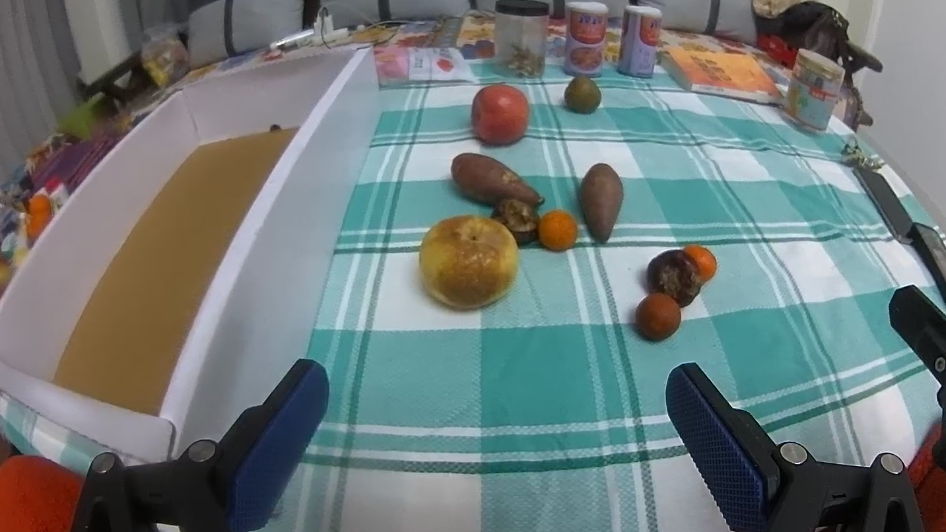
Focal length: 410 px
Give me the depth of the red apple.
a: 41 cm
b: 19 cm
a
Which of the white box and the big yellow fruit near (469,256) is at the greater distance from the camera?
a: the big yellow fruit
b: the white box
a
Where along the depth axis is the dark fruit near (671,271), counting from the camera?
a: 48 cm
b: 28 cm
b
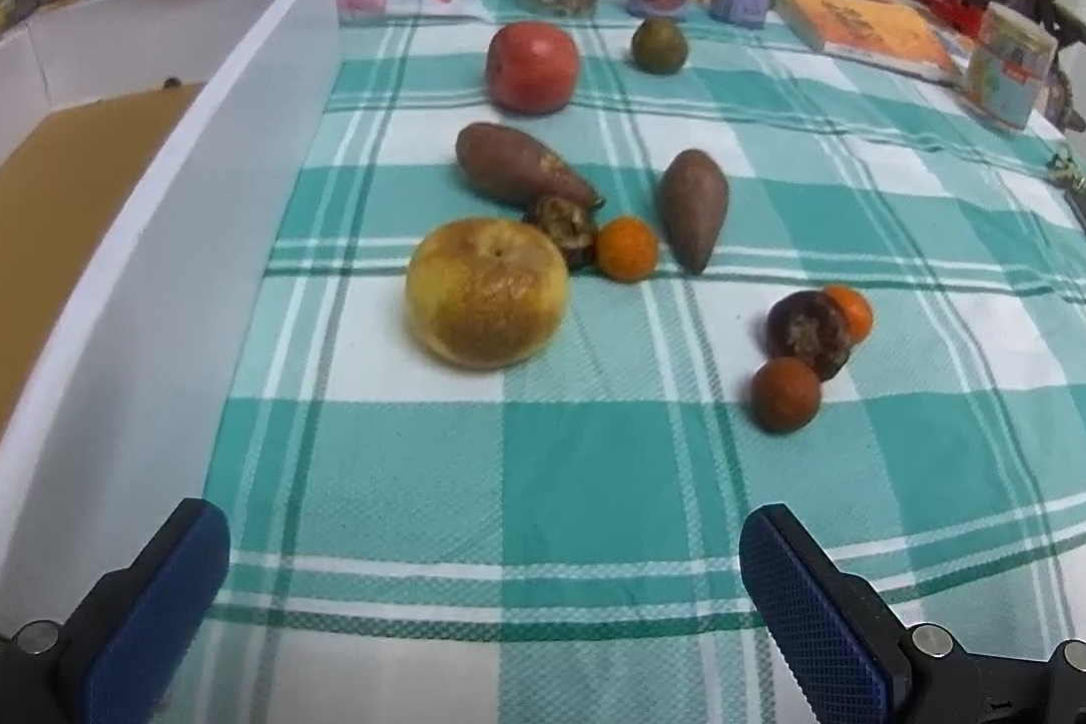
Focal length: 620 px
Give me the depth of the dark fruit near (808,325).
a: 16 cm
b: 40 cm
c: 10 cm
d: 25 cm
d
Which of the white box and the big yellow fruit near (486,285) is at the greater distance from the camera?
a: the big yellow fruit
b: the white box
a
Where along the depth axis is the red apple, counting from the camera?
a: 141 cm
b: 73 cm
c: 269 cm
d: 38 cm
d
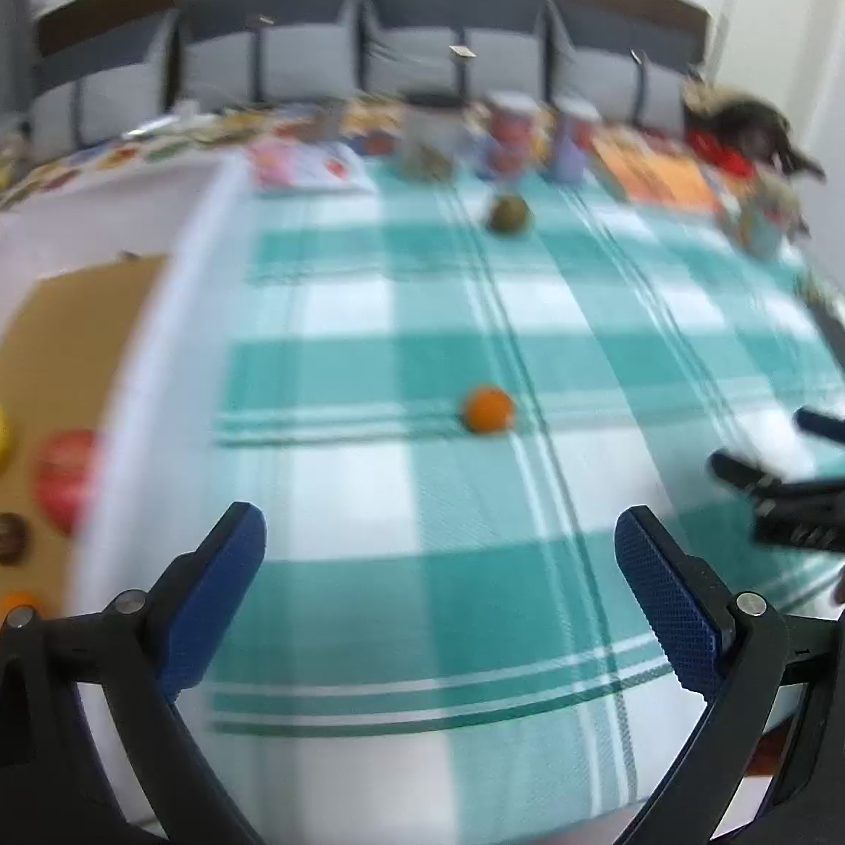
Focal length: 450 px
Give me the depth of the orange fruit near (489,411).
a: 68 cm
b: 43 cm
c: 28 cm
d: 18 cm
c
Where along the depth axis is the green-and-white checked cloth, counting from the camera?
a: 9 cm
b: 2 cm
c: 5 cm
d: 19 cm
d
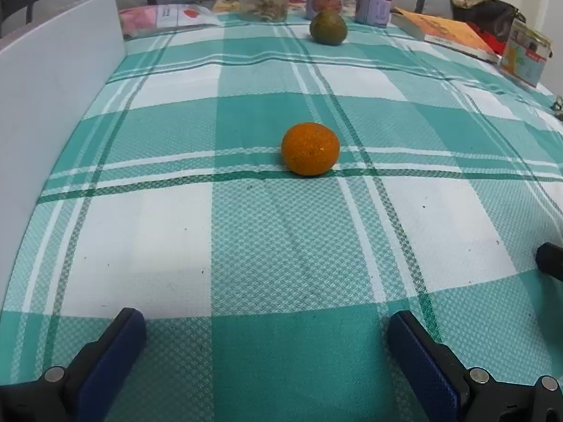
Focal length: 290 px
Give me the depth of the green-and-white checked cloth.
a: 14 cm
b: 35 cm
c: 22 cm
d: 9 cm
d
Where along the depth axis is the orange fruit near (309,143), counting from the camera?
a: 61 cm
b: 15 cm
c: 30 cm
b
